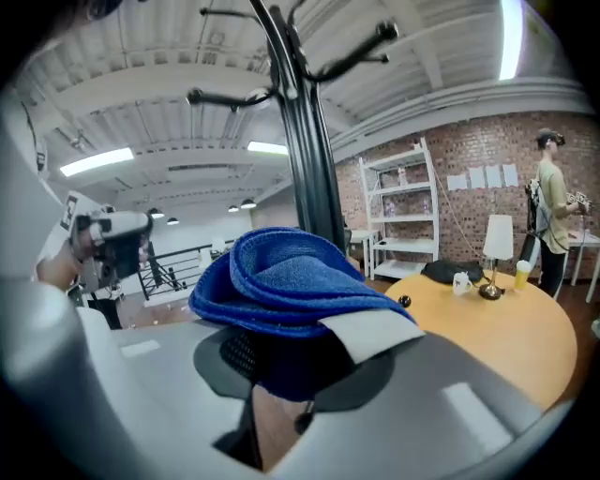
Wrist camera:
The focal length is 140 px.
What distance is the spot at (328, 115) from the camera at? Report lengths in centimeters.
roughly 164.8 cm
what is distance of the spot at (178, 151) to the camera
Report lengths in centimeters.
roughly 200.6 cm
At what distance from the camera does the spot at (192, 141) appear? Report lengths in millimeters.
roughly 1935 mm
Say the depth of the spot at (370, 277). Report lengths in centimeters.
roughly 222.3 cm
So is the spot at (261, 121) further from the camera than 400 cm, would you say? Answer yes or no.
no
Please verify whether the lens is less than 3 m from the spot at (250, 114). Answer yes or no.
yes
